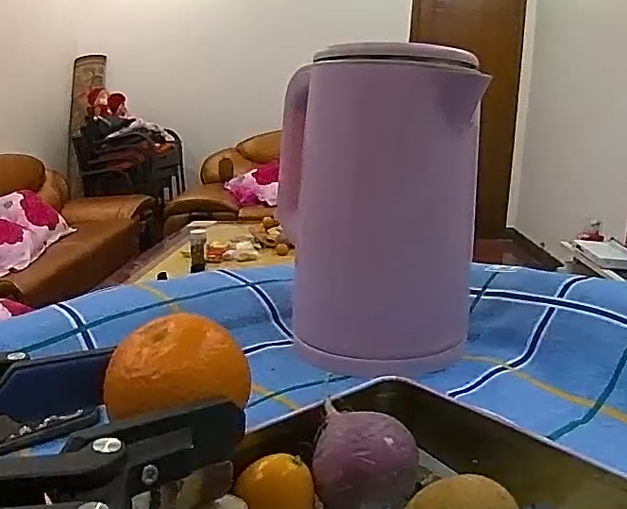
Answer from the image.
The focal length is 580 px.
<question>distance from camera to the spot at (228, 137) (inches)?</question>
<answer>roughly 174.4 in</answer>
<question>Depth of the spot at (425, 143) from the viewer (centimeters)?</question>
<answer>roughly 37.1 cm</answer>
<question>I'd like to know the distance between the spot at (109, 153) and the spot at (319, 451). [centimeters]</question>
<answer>roughly 415.4 cm</answer>
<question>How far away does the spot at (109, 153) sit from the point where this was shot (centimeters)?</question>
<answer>roughly 401.2 cm</answer>
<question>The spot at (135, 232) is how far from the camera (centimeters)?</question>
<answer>roughly 332.8 cm</answer>
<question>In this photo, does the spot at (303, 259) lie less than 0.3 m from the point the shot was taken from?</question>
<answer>nope</answer>
